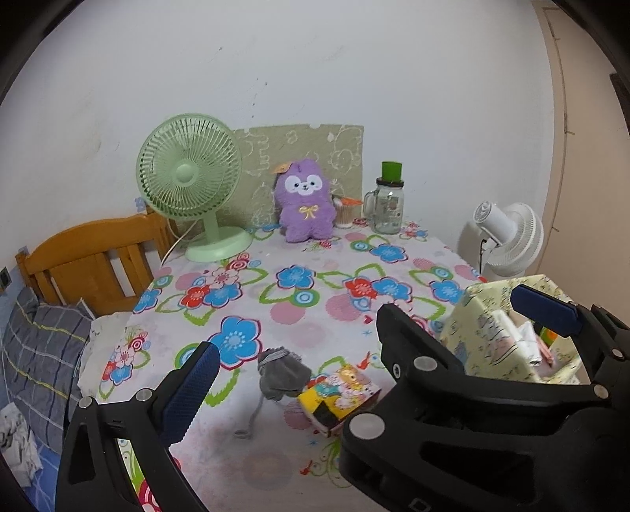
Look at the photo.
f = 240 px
Which is closest to the camera between pixel (291,364) and pixel (191,367)?
pixel (191,367)
Which one's further back, pixel (235,398) or pixel (392,108)?
pixel (392,108)
How much is the distance from pixel (495,159) to pixel (235,398), in cm? Don't use digits.
one hundred ten centimetres
Need depth of pixel (297,181) from the camera. (Unit: cm) Don't use digits.
fifty-seven centimetres
What's the range from the camera to pixel (495,159), in cm? Don't use digits.
sixty-nine centimetres
